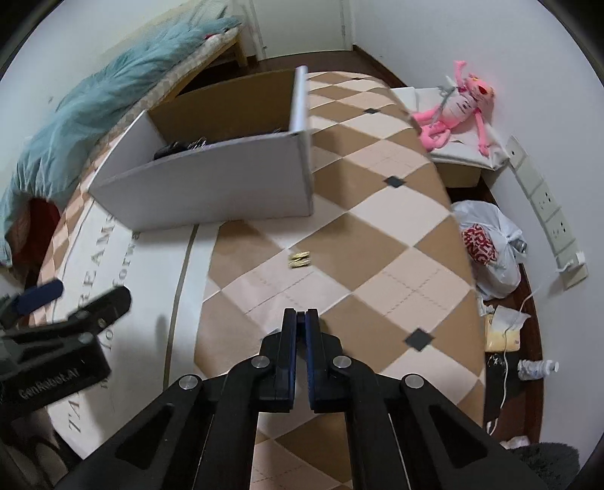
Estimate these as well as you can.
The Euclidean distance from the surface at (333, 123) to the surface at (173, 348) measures 9.9 inches.
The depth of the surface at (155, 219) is 6.6 inches.
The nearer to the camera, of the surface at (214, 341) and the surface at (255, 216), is the surface at (214, 341).
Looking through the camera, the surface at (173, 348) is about 5.2 inches away.
